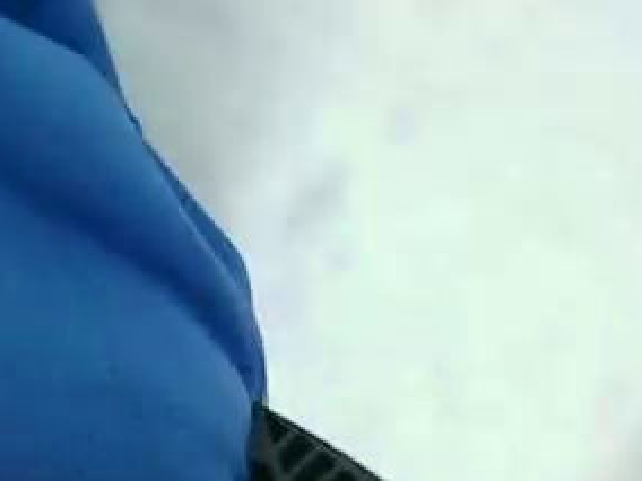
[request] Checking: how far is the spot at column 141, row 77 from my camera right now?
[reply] About 13.8 cm.
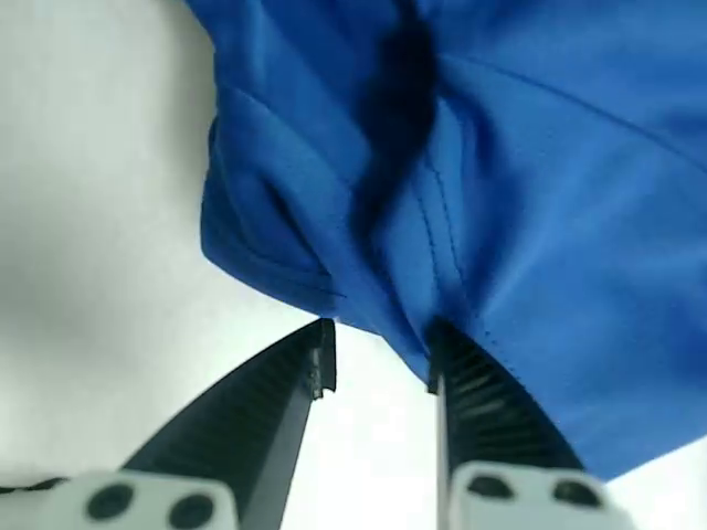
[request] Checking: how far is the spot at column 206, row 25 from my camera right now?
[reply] About 10.8 cm.
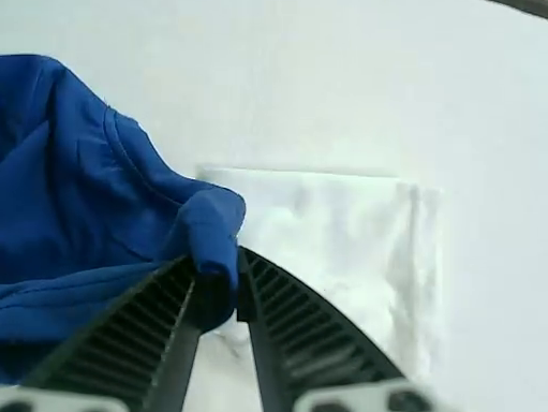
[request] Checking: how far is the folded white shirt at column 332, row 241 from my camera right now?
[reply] About 32.2 cm.
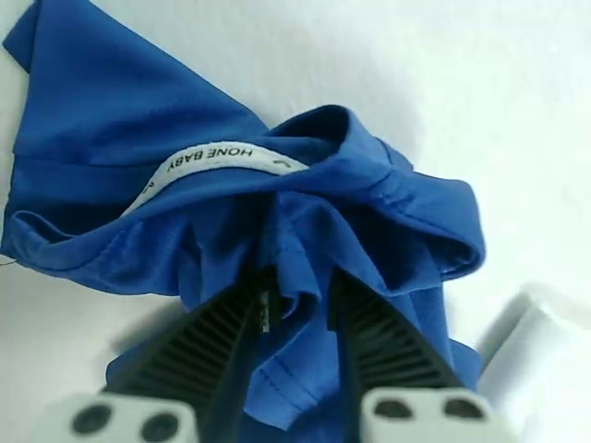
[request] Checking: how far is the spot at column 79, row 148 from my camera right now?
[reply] About 15.1 cm.
